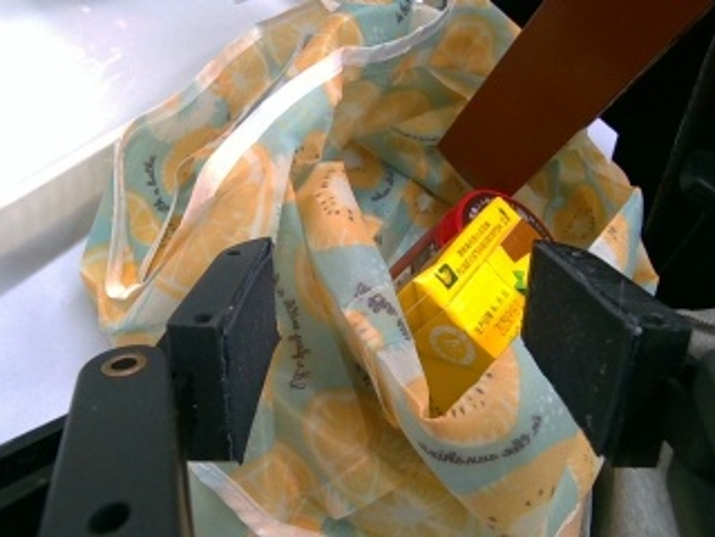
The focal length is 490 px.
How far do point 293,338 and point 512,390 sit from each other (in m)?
0.076

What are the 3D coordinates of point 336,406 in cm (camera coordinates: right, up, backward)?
(-0.7, -4.6, -16.3)

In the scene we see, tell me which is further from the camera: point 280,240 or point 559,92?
point 559,92

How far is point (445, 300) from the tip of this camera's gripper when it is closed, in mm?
32

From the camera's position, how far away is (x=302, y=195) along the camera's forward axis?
0.511 feet

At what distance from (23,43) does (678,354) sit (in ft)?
1.000

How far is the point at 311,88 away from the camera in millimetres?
157

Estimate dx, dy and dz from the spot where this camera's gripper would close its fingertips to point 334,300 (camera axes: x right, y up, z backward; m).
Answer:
(-0.016, -0.007, -0.029)

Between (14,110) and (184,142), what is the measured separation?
0.082 metres

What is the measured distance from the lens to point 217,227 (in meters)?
0.144

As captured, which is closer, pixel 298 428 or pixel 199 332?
pixel 199 332

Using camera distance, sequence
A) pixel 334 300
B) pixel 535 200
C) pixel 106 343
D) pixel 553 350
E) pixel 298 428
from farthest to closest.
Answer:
pixel 535 200 → pixel 106 343 → pixel 298 428 → pixel 334 300 → pixel 553 350

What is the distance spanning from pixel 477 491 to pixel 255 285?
0.085m

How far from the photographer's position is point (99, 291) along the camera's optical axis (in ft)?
0.594

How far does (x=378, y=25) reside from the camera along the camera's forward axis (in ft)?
0.665

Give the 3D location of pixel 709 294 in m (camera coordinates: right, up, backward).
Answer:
(0.359, -0.026, -0.494)

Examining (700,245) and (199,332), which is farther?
(700,245)

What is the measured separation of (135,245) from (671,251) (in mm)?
522

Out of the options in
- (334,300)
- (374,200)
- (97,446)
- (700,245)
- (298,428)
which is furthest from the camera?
(700,245)

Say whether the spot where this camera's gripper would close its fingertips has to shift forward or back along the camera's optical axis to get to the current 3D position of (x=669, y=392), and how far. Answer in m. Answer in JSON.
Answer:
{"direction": "back", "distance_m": 0.040}

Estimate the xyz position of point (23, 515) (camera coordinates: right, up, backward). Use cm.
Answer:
(-4.2, -3.1, -6.0)

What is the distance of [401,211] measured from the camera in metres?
0.309

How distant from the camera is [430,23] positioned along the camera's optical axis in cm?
21.1

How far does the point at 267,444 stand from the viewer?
0.160 metres

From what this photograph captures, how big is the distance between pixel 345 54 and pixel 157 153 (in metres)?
0.094

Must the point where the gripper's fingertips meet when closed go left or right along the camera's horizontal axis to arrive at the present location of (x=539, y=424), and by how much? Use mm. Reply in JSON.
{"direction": "right", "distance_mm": 37}

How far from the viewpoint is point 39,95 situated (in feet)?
0.762
